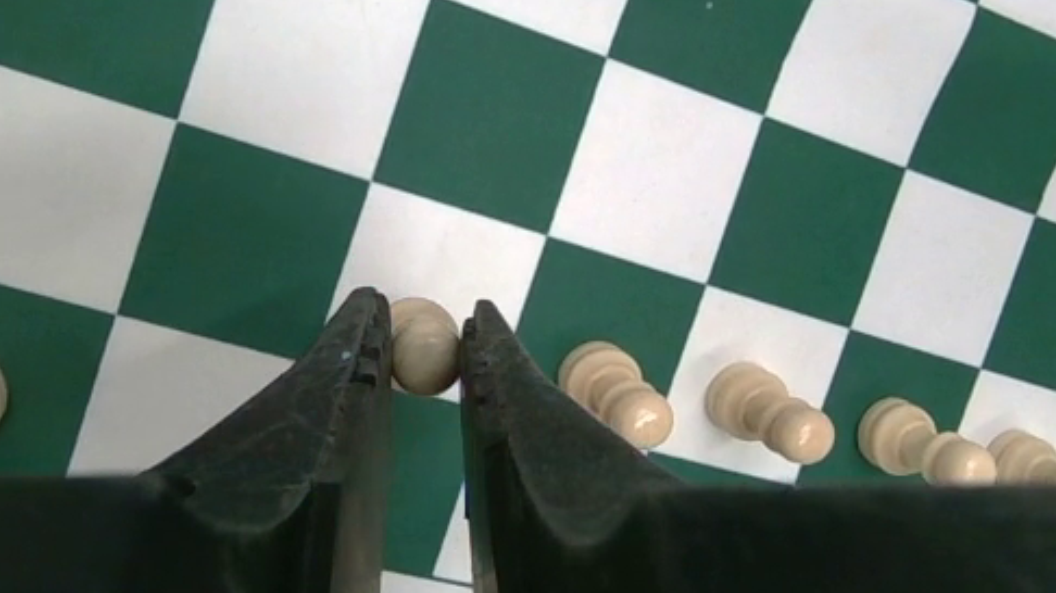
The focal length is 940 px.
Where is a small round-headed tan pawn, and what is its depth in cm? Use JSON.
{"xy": [752, 409], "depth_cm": 18.9}
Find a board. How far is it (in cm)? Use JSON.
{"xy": [746, 18], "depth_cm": 18.9}
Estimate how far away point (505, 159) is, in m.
0.183
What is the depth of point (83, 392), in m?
0.171
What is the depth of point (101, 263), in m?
0.169
